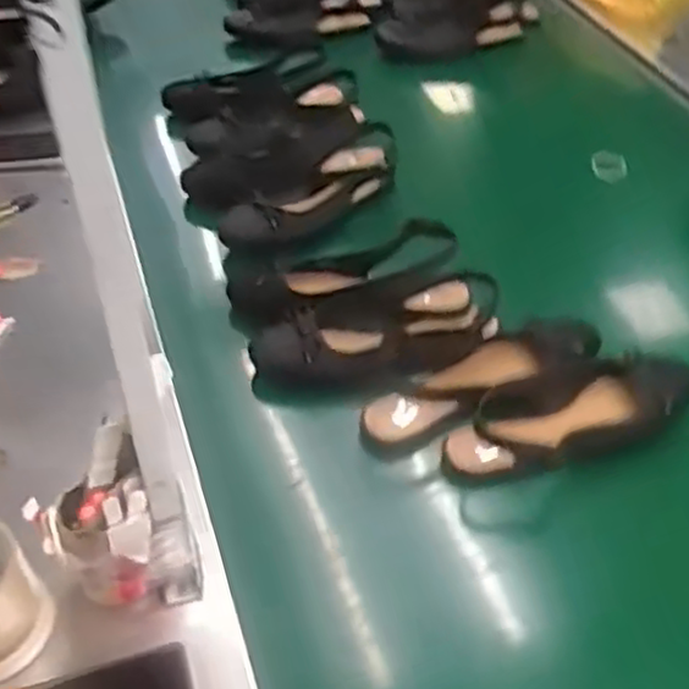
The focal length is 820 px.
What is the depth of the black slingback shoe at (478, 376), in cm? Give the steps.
Edge pixels: (362, 441), (589, 324)
True size across the line of sight ≈ 25.0 cm
Size in the image = √((589 - 362)² + (441 - 324)²) = 255 px
Distance = focal length × true size / size in the image = 820 × 25.0 / 255 = 80.4 cm
